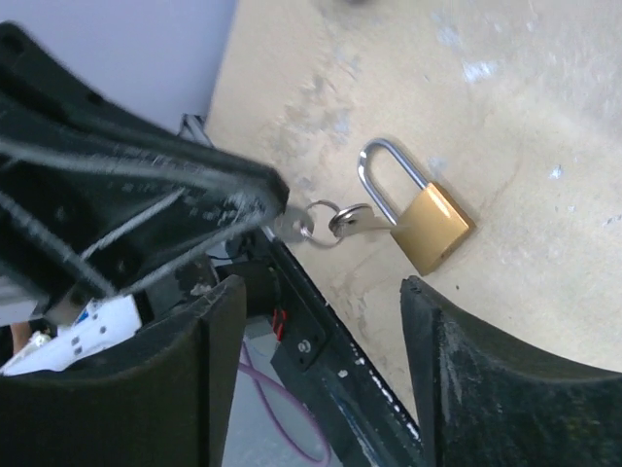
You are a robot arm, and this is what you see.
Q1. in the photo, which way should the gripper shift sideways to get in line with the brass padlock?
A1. right

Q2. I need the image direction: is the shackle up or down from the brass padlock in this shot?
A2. up

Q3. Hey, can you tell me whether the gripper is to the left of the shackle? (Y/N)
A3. Y

